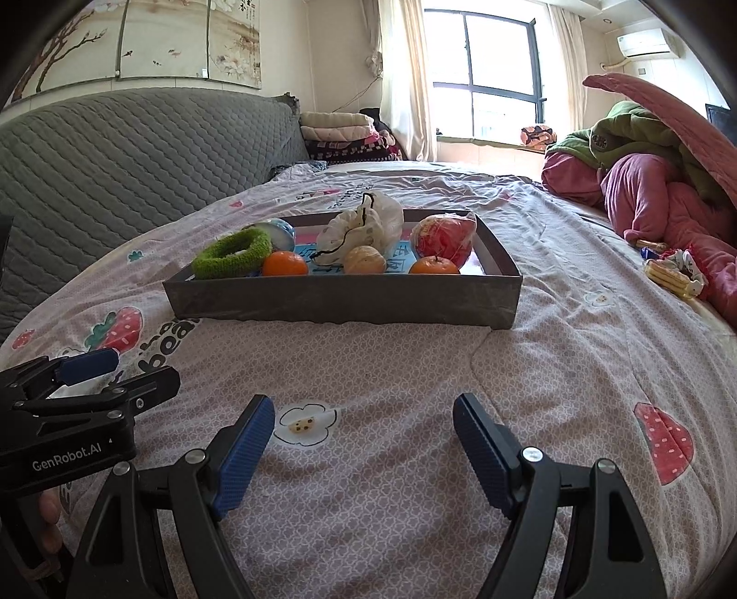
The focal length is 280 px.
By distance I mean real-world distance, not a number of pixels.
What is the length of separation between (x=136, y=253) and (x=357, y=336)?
544mm

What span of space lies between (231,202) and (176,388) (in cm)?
72.2

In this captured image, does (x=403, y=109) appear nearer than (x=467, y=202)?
No

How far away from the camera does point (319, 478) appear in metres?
0.107

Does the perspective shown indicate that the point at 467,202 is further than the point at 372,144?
No

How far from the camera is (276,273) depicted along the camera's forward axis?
0.218 m

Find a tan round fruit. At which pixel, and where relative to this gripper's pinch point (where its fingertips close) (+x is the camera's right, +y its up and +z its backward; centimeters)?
(365,260), offset (-0.1, 8.6, -9.3)

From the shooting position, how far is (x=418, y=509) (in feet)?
0.302

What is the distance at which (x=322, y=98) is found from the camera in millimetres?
2176

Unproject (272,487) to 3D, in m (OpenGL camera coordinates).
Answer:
(-0.040, -0.072, -0.103)

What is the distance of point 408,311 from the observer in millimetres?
186

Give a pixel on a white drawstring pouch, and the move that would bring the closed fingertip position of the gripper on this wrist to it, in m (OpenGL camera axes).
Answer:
(364, 227), offset (-0.002, 0.120, -0.111)

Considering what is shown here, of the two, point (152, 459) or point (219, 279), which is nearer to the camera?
point (152, 459)

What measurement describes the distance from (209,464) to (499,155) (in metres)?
3.141

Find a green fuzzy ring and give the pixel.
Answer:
(231, 253)

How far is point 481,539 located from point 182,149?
118.7cm

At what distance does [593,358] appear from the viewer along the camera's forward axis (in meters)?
0.129

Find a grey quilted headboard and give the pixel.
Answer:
[115, 156]

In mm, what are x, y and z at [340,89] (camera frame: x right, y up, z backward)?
(-256, 2318, -2102)

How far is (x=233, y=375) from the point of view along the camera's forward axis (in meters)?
0.163

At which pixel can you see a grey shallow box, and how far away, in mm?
(341, 301), 191 mm

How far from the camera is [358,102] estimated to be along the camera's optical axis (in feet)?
7.091

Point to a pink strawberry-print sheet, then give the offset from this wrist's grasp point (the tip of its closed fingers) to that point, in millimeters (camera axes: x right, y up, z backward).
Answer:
(576,369), offset (122, 9, -1)
